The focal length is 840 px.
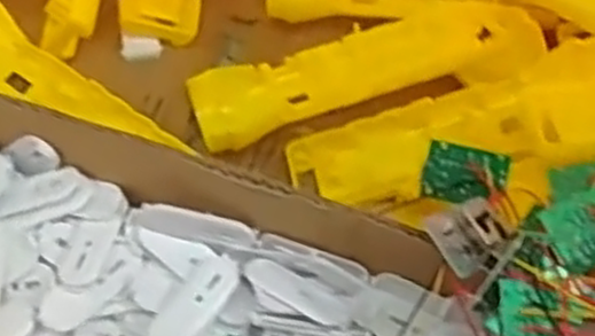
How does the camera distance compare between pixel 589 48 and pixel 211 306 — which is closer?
pixel 211 306

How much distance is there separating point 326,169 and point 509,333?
158 millimetres

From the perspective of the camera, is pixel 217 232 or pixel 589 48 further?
pixel 589 48

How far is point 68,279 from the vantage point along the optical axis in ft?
1.180

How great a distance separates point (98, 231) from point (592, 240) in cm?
20.6

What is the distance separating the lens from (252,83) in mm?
450

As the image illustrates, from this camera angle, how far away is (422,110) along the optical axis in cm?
42.3

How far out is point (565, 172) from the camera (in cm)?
35.4

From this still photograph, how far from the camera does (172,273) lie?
1.202ft

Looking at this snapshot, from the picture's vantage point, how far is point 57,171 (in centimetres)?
38.0

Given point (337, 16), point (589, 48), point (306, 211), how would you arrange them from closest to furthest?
point (306, 211) < point (589, 48) < point (337, 16)

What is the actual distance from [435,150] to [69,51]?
217 mm

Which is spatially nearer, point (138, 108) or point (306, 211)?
point (306, 211)

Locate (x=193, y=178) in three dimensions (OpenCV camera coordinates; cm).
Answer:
(-4.4, 0.4, 34.8)

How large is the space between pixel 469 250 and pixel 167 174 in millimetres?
128

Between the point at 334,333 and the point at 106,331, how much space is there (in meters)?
0.101

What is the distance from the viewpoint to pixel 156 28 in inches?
18.55

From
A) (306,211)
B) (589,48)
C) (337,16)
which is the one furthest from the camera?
(337,16)

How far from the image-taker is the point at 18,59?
452 millimetres

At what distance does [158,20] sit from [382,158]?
0.152m

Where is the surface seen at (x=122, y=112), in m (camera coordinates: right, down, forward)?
(-0.092, -0.029, 0.439)

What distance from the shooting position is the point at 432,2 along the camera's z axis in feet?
1.550

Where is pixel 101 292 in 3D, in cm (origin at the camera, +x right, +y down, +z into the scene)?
(-8.5, 5.4, 36.0)
